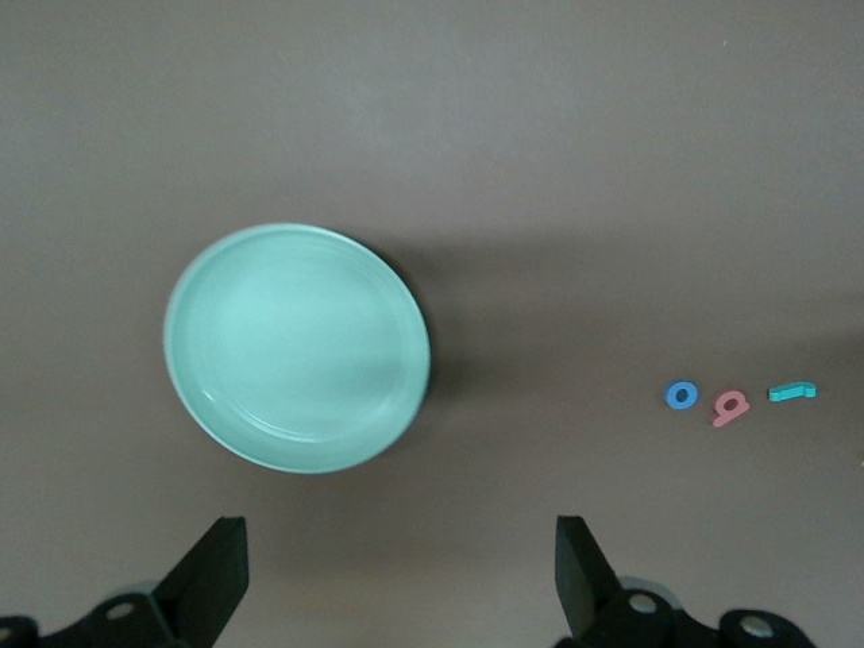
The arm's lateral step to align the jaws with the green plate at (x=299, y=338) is 9.9 cm to the left.
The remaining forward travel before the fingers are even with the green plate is 25.4 cm.
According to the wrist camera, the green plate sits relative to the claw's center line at 3.4 cm up.
